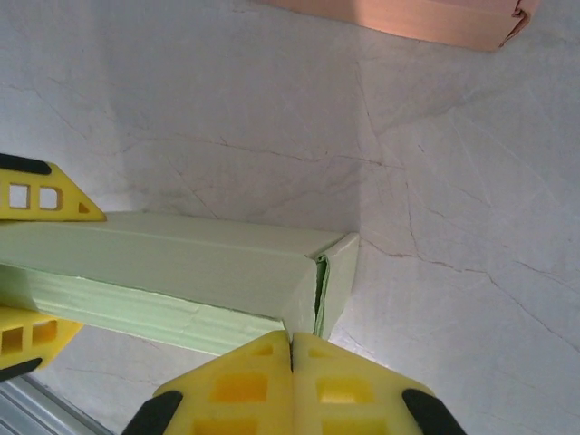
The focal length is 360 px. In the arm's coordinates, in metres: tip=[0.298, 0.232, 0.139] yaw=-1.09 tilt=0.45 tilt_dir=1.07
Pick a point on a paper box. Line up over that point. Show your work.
Paper box: at (478, 24)
Going straight down, the gripper lands at: (332, 281)
Error right in the image ~ 0.063 m
Error up in the image ~ 0.114 m
Image right, in the arm's axes = (cos(yaw), sin(yaw)) = (cos(-1.09), sin(-1.09)) = (0.462, -0.887)
Image up, in the arm's axes = (-sin(yaw), cos(yaw)) = (0.887, 0.462)
Move = error right * image right + error up * image up = 0.063 * (0.462, -0.887) + 0.114 * (0.887, 0.462) = (0.130, -0.003) m
New position = tip + move = (0.298, 0.232) + (0.130, -0.003) = (0.428, 0.229) m
Distance to move = sqrt(0.130**2 + (-0.003)**2) = 0.130 m
Lined up to begin with (within 0.02 m)? 0.130 >= 0.02, so no
